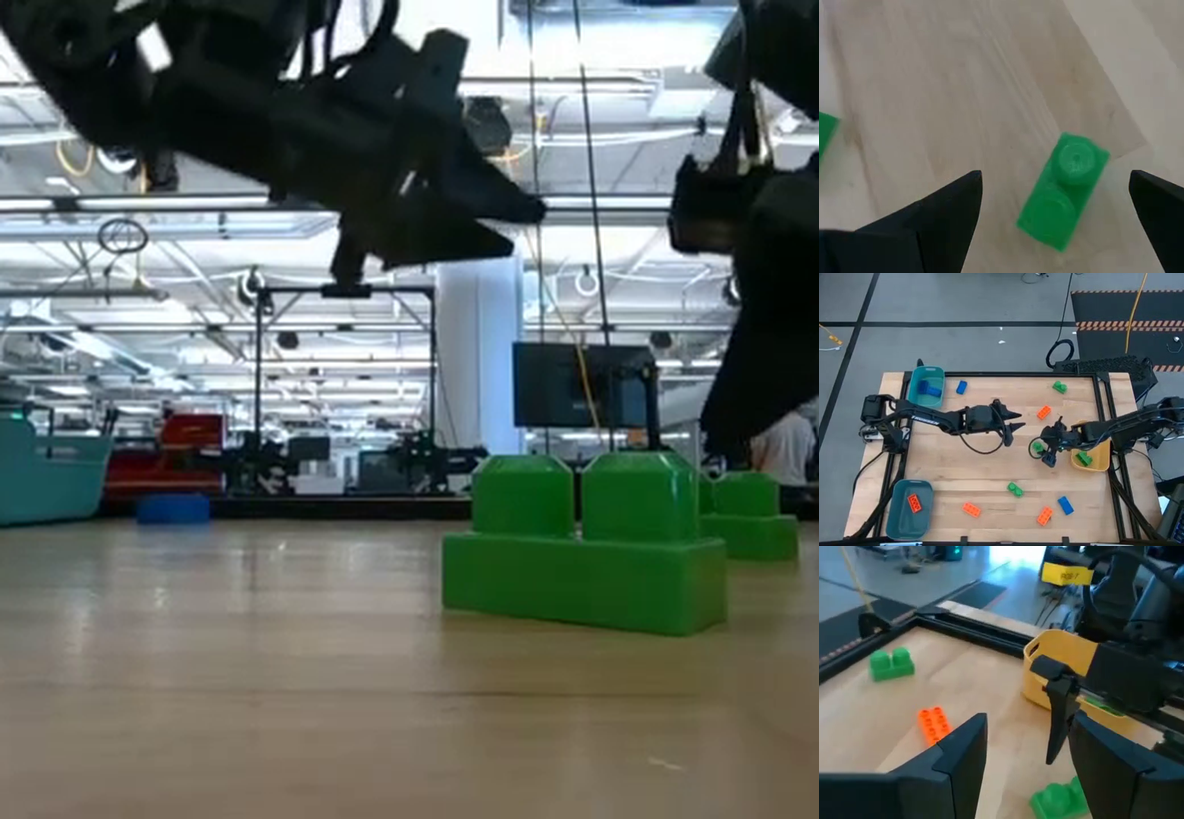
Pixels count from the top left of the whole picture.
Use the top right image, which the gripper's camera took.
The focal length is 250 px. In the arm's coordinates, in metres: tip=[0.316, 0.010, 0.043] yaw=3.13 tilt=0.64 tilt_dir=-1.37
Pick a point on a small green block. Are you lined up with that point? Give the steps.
Small green block: pixel (1063, 189)
Spot straight below the gripper: (1058, 183)
Gap right in the picture: about 0.003 m
Gap up in the picture: about -0.002 m
Picture right, in the arm's axes = (cos(yaw), sin(yaw)) = (cos(3.13), sin(3.13)) = (-1.000, 0.012)
Picture up, in the arm's axes = (-sin(yaw), cos(yaw)) = (-0.012, -1.000)
Move = gap right * picture right + gap up * picture up = 0.003 * (-1.000, 0.012) + (-0.002) * (-0.012, -1.000) = (-0.003, 0.002) m
Target = tip + move = (0.316, 0.010) + (-0.003, 0.002) = (0.313, 0.012) m
Length of the move = sqrt((-0.003)^2 + 0.002^2) = 0.004 m
Lined up (within 0.02 m)? 0.004 < 0.02, so yes
